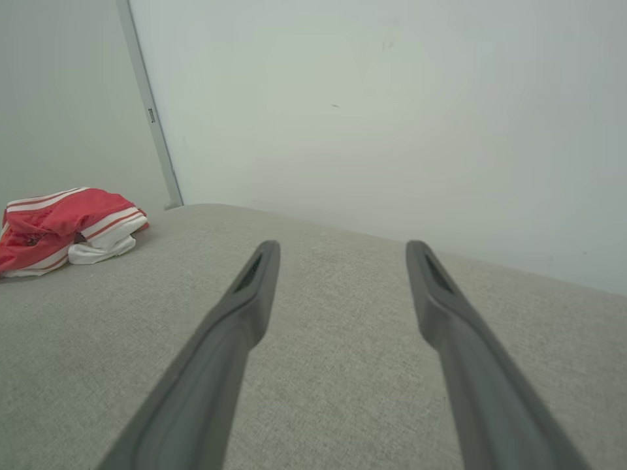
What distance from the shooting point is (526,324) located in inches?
9.80

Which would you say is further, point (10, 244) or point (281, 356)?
point (10, 244)

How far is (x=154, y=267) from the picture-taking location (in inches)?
15.70

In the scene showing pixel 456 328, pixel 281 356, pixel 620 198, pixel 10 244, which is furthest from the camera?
pixel 10 244

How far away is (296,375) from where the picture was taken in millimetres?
228

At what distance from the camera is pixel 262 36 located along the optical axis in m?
0.622

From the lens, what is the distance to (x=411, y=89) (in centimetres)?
48.4

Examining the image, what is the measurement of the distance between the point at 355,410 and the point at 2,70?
94.4cm

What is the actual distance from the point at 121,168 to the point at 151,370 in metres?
0.819

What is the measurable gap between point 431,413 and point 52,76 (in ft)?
3.237

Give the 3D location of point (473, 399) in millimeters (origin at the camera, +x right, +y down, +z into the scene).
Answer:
(32, 33, 61)

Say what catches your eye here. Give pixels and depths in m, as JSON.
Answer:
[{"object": "garment", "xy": [64, 229], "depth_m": 0.403}]

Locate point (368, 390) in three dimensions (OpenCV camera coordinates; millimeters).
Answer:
(37, 104, 210)

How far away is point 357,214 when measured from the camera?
64.0 cm

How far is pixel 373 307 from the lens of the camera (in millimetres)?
287

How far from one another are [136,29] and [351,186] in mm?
748

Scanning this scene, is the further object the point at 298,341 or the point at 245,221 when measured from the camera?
the point at 245,221

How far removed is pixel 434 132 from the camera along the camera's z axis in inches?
19.12
